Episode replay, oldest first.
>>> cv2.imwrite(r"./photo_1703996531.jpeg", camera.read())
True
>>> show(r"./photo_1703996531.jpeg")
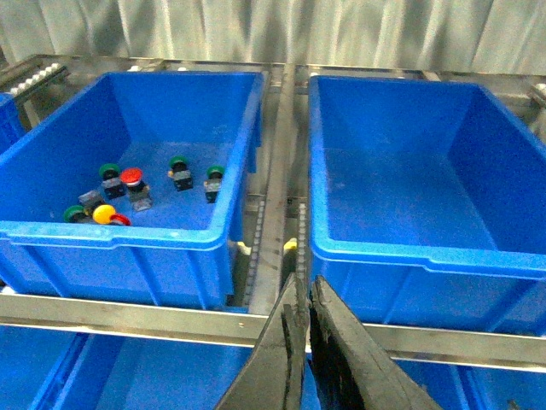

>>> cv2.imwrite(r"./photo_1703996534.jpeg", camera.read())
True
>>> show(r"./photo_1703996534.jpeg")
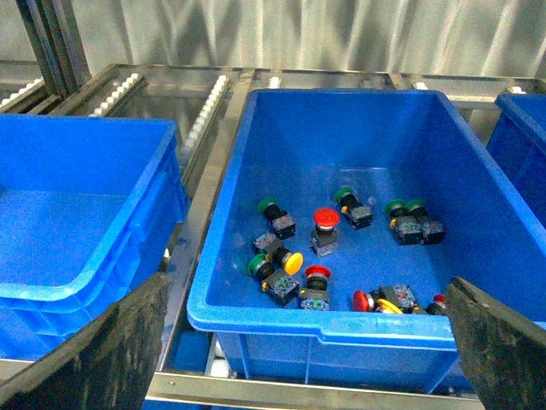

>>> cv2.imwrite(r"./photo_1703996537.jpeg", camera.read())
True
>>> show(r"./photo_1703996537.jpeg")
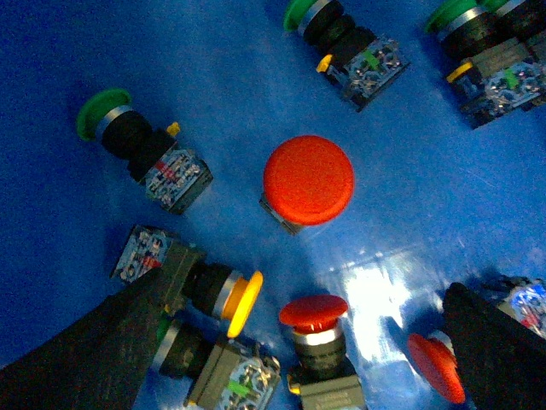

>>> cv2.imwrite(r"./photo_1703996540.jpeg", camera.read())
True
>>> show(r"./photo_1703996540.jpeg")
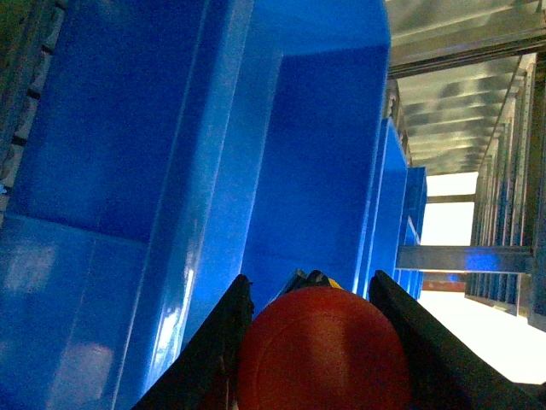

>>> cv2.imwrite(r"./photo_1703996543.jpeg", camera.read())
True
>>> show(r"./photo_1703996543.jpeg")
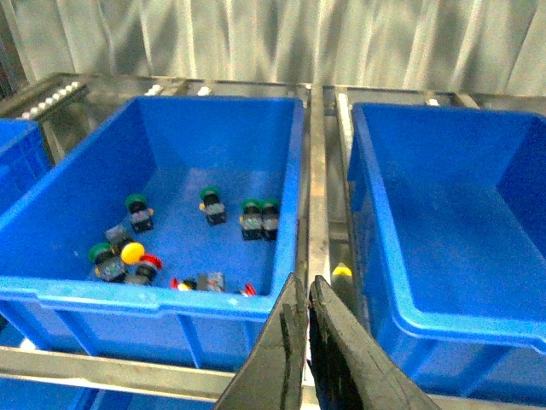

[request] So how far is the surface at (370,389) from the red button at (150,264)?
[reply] 0.521 metres.
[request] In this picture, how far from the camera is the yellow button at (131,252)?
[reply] 0.545 metres.
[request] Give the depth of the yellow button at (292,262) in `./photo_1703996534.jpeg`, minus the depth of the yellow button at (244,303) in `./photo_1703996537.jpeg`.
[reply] 0.334 metres.
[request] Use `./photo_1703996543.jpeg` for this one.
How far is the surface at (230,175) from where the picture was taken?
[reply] 0.779 metres.
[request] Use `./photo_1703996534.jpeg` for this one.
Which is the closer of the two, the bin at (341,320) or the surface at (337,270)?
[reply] The bin at (341,320).
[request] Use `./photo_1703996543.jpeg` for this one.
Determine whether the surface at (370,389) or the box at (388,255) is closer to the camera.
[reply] The surface at (370,389).
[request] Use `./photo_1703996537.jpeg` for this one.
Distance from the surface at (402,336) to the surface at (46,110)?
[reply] 0.263 metres.
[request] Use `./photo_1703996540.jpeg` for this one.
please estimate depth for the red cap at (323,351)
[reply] 0.070 metres.
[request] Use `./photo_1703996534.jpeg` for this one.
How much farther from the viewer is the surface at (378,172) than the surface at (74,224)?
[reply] 0.126 metres.
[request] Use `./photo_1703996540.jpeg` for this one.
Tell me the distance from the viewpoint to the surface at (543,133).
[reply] 0.853 metres.
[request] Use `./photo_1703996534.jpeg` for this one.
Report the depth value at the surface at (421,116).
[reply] 0.645 metres.
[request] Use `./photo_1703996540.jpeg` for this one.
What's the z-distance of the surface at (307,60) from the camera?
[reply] 0.480 metres.
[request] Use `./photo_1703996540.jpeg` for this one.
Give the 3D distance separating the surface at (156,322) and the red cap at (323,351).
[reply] 0.061 metres.
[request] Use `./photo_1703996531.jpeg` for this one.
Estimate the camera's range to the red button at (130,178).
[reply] 0.651 metres.
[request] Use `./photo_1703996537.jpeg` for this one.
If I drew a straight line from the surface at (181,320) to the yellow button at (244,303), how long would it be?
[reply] 0.042 metres.
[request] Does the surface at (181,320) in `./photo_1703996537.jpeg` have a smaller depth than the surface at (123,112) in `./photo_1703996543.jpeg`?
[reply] Yep.
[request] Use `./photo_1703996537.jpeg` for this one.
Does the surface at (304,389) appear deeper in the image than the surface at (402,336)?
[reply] Nope.
